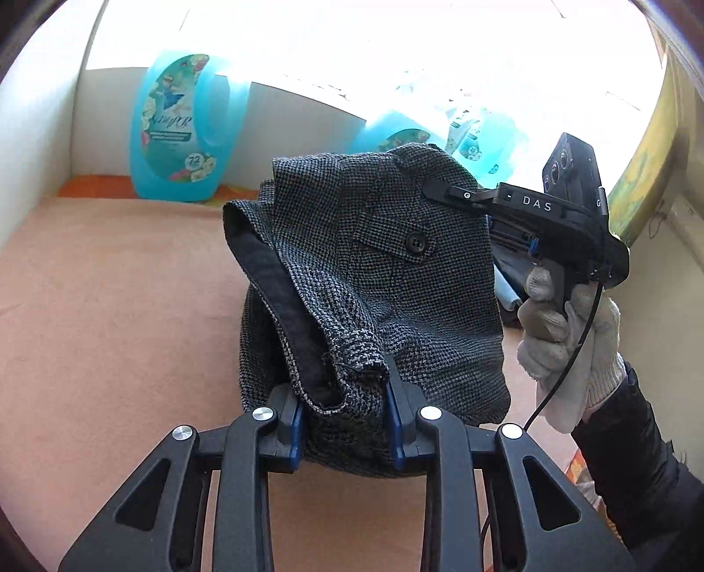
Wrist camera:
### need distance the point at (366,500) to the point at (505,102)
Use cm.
approx. 89.6 cm

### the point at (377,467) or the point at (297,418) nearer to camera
the point at (297,418)

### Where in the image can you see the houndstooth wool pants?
(387,281)

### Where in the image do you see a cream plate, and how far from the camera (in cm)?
not visible

